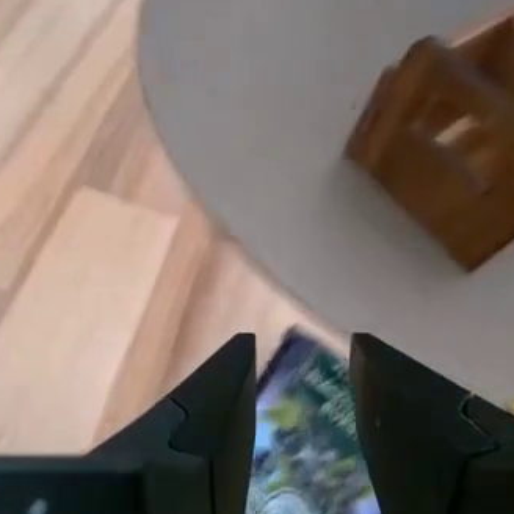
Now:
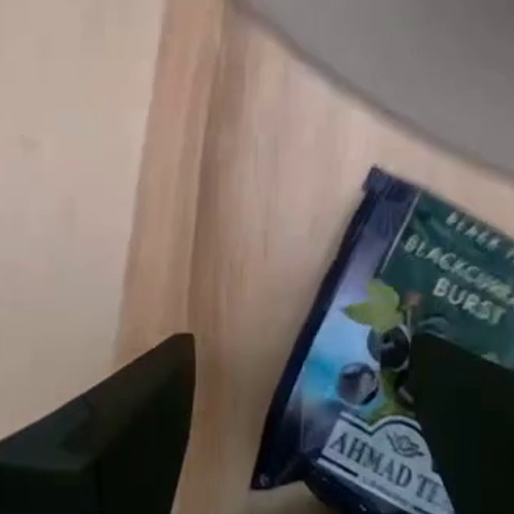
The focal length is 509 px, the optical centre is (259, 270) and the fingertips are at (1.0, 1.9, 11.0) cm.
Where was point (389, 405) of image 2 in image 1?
[283, 479]
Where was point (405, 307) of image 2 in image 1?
[303, 415]
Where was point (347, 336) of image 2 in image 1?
[261, 428]
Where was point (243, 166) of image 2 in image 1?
[209, 318]
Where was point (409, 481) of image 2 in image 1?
out of view
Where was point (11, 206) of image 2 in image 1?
[56, 316]
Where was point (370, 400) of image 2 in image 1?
[270, 475]
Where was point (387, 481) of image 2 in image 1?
out of view
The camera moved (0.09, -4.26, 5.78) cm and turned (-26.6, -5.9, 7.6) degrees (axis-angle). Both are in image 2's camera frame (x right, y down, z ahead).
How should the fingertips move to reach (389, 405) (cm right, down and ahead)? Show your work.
In image 1: (283, 479)
Lens distortion: small
Without the rotation = (283, 479) rotated by (26.6, 5.9, -7.6) degrees = (344, 225)
Shift in y = 225 - 405 = -180 px
Pixels from centre = 225 - 270 = -45 px
Depth = (focal length * move down - pixels from centre * move ahead) / shift = (509 * (-4.26) - (-45) * 5.78) / (-180) = (-2168.34 - (-260.1)) / (-180) = -1908.24 / (-180) = 10.6 cm
Right of the camera = (x - centre x) * depth / focal length = (389 - 259) * 10.6 / 509 = 2.7 cm
Down from the camera = (y - centre y) * depth / focal length = (405 - 270) * 10.6 / 509 = 2.8 cm
Offset = (right, down, depth) - fingertips = (2.7, 2.8, 10.6) - (1.0, 1.9, 11.0) = (1.7, 0.9, -0.4) cm
Would closing now pinch that exact spot? yes
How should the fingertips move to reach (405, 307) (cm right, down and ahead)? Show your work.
In image 1: (303, 415)
Lens distortion: small
Without the rotation = (303, 415) rotated by (26.6, 5.9, -7.6) degrees = (359, 164)
Shift in y = 164 - 307 = -143 px
Pixels from centre = 164 - 270 = -106 px
Depth = (focal length * move down - pixels from centre * move ahead) / shift = (509 * (-4.26) - (-106) * 5.78) / (-143) = (-2168.34 - (-612.68)) / (-143) = -1555.66 / (-143) = 10.9 cm
Right of the camera = (x - centre x) * depth / focal length = (405 - 259) * 10.9 / 509 = 3.1 cm
Down from the camera = (y - centre y) * depth / focal length = (307 - 270) * 10.9 / 509 = 0.8 cm
Offset = (right, down, depth) - fingertips = (3.1, 0.8, 10.9) - (1.0, 1.9, 11.0) = (2.1, -1.1, -0.1) cm
Would closing now pinch that exact spot? maybe
